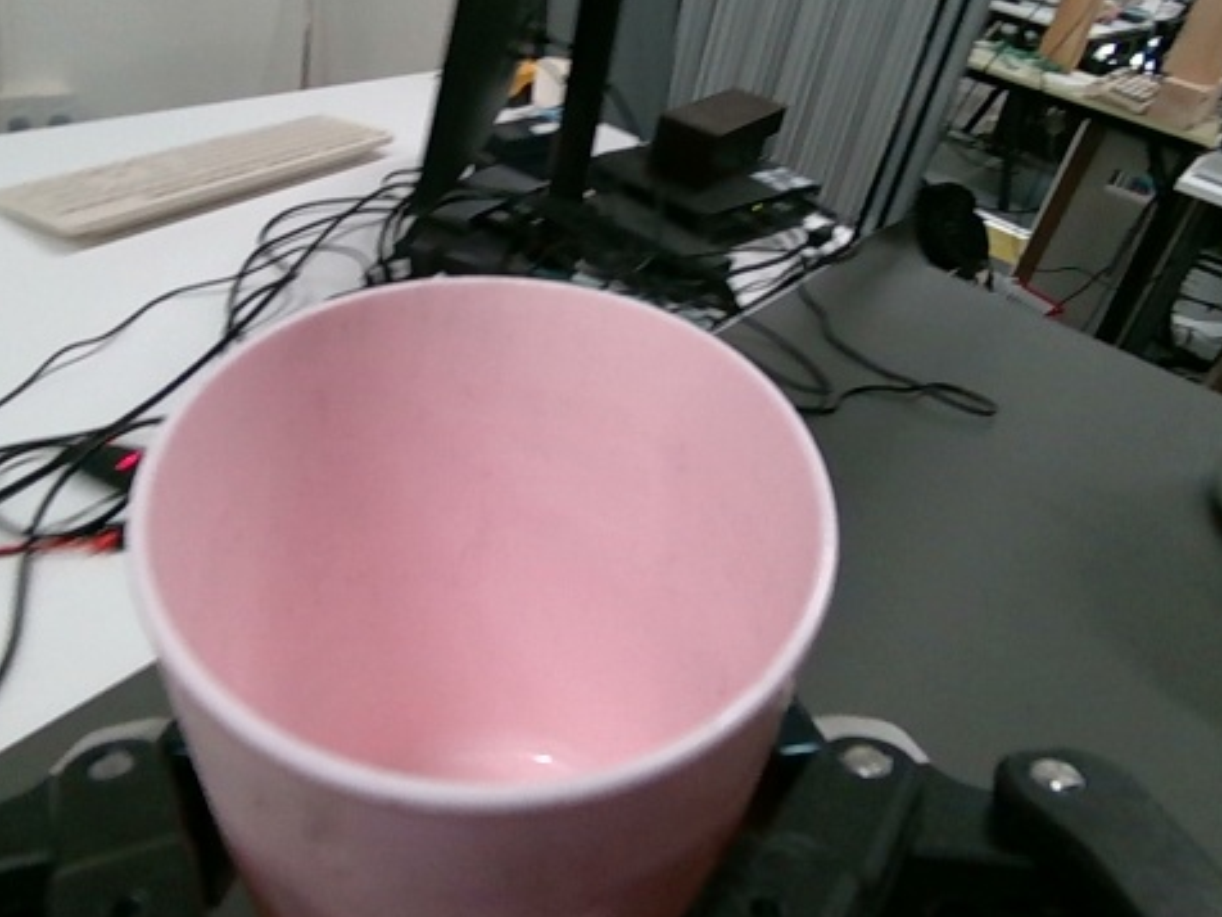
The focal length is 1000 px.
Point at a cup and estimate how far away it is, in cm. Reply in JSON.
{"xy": [483, 581], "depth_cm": 15.4}
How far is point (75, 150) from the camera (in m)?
1.059
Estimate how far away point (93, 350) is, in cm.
76.0
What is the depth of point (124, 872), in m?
0.087
